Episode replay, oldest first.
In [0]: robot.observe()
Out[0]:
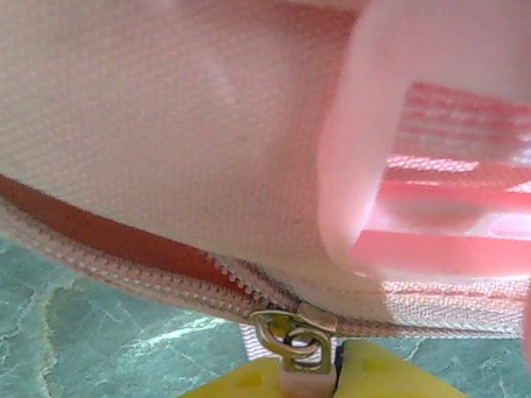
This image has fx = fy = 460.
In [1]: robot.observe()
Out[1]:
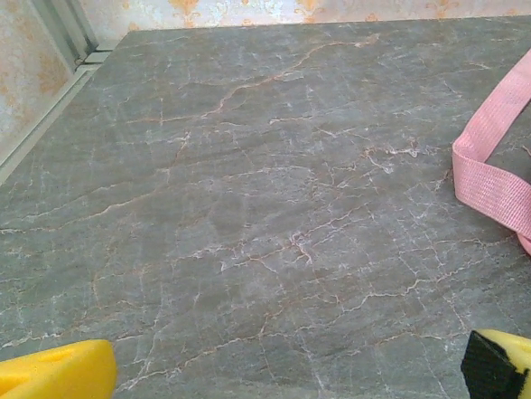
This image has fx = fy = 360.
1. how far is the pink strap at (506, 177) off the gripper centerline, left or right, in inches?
Looks like 4.6 in to the right.
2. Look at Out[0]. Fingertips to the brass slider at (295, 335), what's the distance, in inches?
Looks like 0.7 in.
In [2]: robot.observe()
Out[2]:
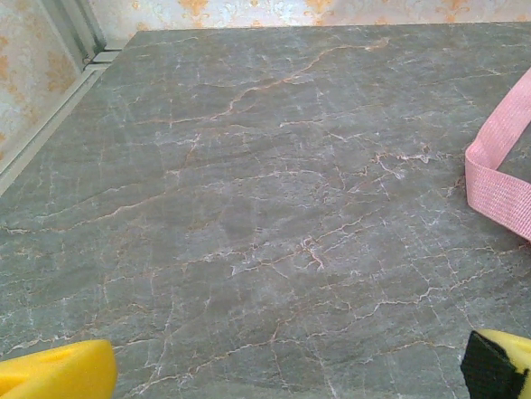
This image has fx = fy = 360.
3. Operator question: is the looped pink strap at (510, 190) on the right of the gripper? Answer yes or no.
yes
